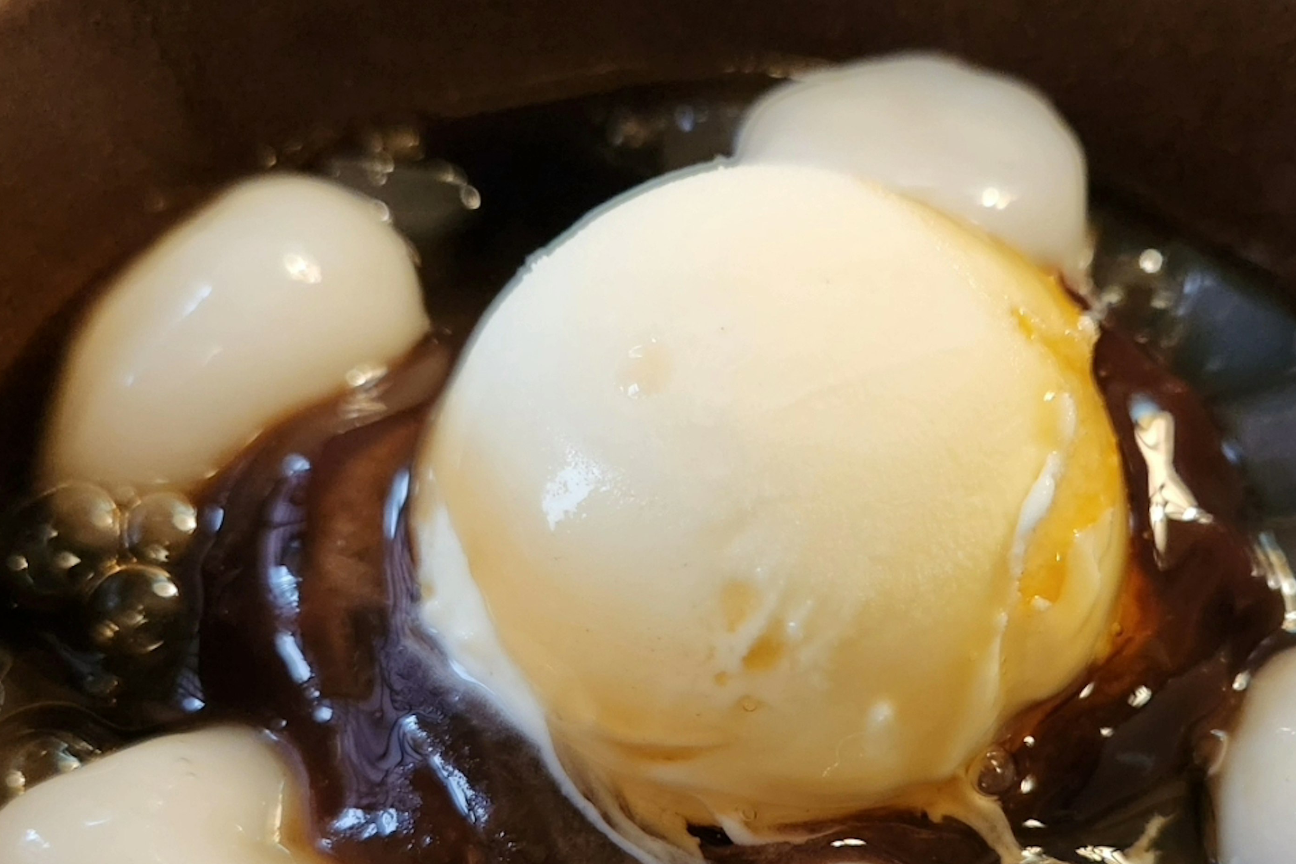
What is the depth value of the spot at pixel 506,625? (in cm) 15 centimeters
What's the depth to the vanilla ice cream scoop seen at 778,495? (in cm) 15 centimeters
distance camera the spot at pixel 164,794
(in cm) 15 centimeters
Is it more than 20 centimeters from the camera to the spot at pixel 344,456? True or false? False
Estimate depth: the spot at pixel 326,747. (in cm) 16 centimeters
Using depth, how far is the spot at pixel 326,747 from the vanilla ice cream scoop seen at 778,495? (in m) 0.04 meters
